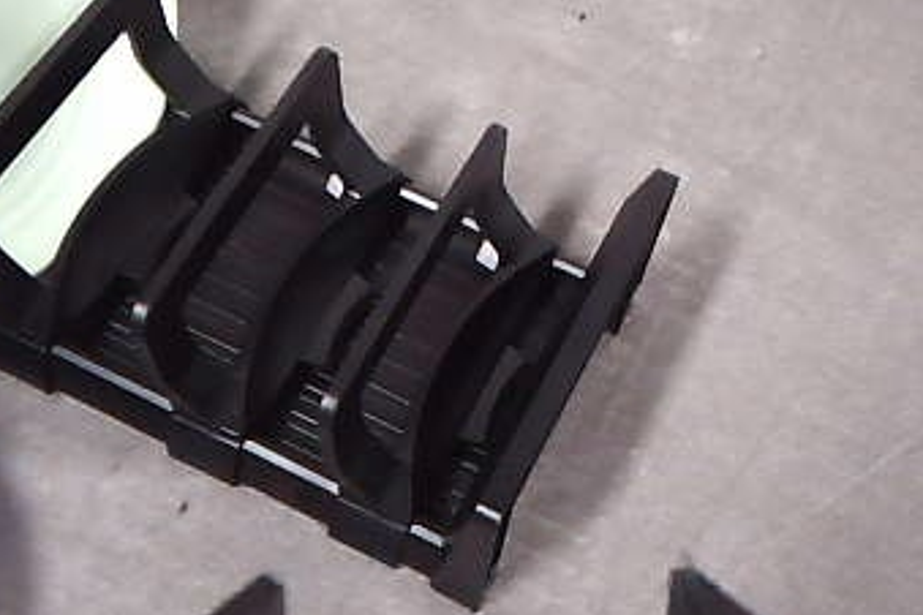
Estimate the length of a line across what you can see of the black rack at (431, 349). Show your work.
True size ≈ 17.5 cm
Edge pixels: (1, 104), (570, 391)
Size in pixels = √((570 − 1)² + (391 − 104)²) = 637 px
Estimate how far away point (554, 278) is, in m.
0.403
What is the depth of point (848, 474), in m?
0.393
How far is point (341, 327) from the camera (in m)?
0.392
